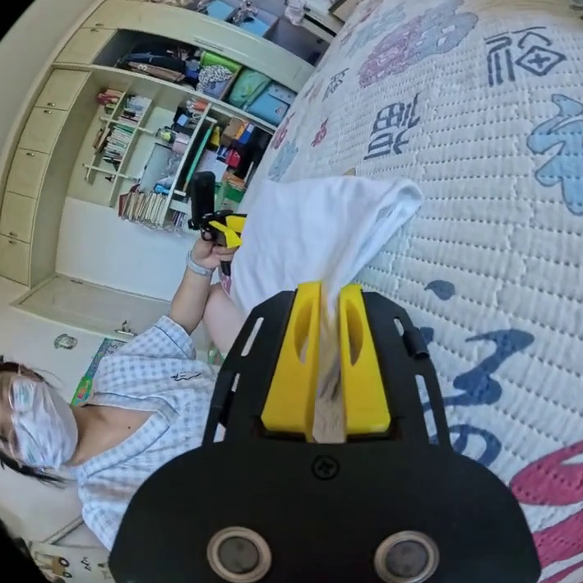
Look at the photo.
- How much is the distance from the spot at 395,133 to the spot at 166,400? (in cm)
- 44.8 centimeters
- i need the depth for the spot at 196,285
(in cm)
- 52.3 centimeters
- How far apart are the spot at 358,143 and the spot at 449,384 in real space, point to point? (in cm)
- 23.1 centimeters
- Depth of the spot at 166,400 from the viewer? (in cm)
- 31.8 centimeters
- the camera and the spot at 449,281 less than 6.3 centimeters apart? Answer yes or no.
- no
